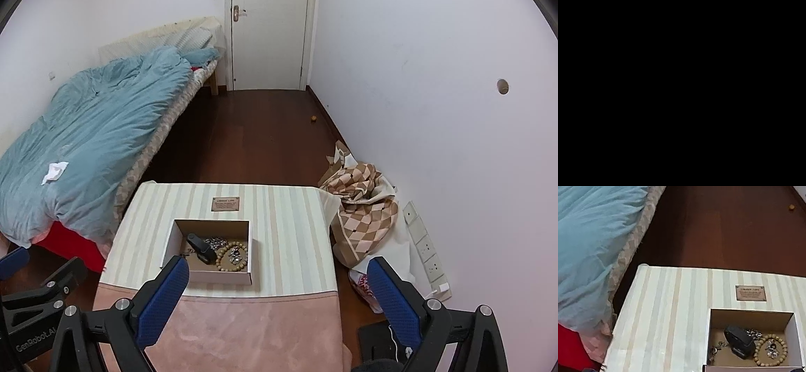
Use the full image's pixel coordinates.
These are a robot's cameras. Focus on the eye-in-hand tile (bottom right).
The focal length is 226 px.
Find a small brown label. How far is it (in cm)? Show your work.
Position in the image: (751, 293)
Opposite edges: (735, 293), (765, 293)
Span in the image = 765 - 735 = 30 px
True span ≈ 7.6 cm
Distance = focal length · true span / span in the image = 226 · 7.6 / 30 = 57.3 cm
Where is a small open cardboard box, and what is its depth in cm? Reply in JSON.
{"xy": [797, 345], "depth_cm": 39.0}
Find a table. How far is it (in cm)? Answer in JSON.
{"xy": [665, 312], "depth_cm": 52.7}
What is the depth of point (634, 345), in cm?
47.6
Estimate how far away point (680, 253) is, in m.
1.341
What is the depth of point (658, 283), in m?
0.583
